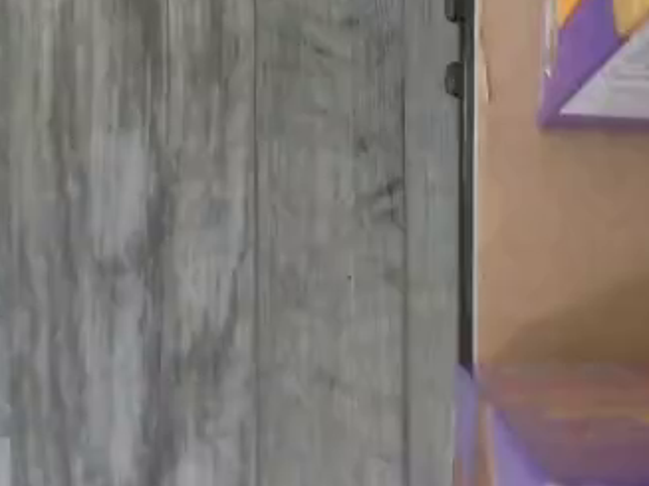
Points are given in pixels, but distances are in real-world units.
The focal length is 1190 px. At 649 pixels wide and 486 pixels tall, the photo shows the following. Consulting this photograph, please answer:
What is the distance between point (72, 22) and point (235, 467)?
0.15m

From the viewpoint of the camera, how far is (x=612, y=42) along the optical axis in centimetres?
22.0

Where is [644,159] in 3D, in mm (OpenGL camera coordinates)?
(83, 22, -309)

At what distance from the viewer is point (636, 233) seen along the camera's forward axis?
0.31m

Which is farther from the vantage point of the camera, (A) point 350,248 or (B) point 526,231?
(A) point 350,248

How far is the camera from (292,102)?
383 mm

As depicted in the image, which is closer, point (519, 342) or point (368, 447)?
point (519, 342)

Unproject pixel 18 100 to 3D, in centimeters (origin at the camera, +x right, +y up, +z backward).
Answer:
(-9.4, 4.4, -38.4)

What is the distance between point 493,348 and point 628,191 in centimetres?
5.4

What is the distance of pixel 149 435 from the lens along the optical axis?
377 millimetres

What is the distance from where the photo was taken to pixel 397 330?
37.8 centimetres

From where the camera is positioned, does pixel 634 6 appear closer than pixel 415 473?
Yes

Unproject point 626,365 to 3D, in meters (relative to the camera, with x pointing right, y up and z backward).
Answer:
(0.076, -0.031, -0.294)

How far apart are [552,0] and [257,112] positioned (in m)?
0.12

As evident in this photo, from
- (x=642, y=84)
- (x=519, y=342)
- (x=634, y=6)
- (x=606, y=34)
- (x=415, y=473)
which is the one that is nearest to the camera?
(x=634, y=6)

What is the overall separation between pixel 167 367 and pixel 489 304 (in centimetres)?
11.7

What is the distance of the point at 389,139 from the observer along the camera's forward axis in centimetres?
38.2

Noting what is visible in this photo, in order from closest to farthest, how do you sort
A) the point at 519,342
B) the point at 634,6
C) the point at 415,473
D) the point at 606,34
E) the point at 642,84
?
the point at 634,6
the point at 606,34
the point at 642,84
the point at 519,342
the point at 415,473

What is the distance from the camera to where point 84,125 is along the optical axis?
38.3cm

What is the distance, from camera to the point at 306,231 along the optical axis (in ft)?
1.25

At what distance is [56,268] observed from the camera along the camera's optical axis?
0.38 m

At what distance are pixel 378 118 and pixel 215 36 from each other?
2.24 inches

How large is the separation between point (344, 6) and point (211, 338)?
113mm
